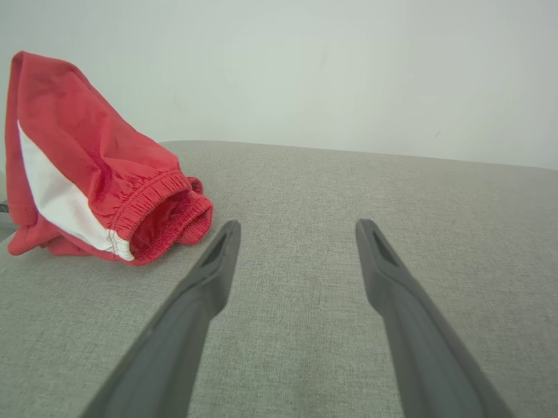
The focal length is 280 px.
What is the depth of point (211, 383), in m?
0.172
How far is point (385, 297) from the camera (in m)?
0.079
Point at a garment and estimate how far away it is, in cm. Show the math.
Position in the image: (85, 169)
Edge pixels: (5, 152), (180, 167)
Span in the image = sqrt((180 - 5)**2 + (167 - 152)**2) = 176 px
Actual span ~ 13.8 cm
Distance from the camera = focal length * actual span / span in the image = 280 * 13.8 / 176 = 22.0 cm
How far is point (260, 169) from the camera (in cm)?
38.2
